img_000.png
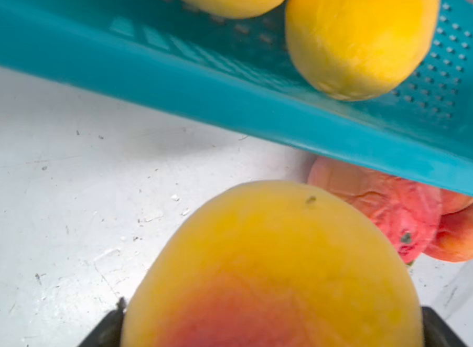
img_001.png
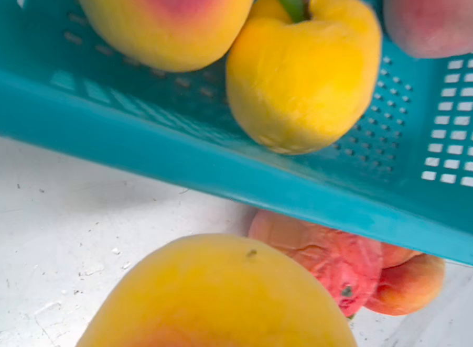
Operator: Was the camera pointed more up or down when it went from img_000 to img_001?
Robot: up
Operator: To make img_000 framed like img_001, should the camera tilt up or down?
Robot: up
